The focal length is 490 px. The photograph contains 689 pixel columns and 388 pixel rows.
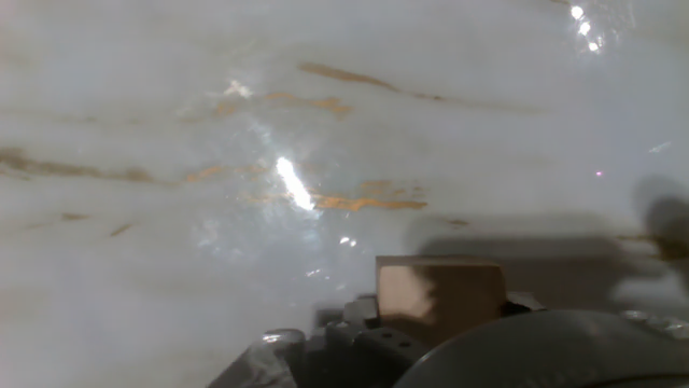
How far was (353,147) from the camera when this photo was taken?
240 millimetres

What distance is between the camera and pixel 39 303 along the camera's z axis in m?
0.236

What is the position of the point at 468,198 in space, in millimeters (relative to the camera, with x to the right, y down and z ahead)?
(57, 1, 238)

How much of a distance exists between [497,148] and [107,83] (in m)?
0.195

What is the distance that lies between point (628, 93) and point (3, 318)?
0.323m

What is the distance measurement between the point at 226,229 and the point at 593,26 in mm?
206

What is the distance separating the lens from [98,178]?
239 mm

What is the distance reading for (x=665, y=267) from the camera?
0.775 ft

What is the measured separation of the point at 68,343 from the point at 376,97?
0.190 meters

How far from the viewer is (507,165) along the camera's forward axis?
0.239 metres

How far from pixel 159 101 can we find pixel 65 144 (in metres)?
0.051

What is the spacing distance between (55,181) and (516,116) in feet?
0.746

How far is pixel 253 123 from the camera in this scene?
0.788 feet

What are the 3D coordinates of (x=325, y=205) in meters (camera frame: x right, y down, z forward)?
(-0.013, 0.004, 0.238)

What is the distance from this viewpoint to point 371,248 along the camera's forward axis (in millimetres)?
237

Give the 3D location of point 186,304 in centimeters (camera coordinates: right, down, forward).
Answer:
(-7.9, 5.2, 23.6)

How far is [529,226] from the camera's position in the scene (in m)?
0.237

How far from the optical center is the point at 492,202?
0.238 meters
